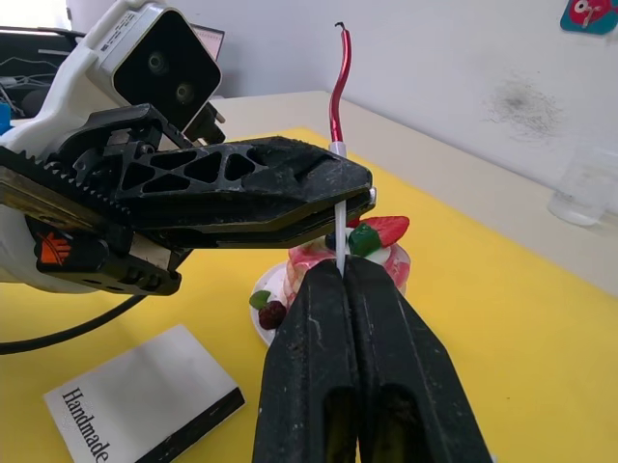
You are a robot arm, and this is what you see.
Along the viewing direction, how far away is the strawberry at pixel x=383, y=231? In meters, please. 0.251 meters
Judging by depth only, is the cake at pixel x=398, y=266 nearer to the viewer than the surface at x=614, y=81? yes
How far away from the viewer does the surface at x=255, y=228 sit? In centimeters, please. 10.2 centimeters
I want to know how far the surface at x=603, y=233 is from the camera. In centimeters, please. 51.7 centimeters
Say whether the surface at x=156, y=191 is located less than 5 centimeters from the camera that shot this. no
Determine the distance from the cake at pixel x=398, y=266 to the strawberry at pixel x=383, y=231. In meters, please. 0.026 meters
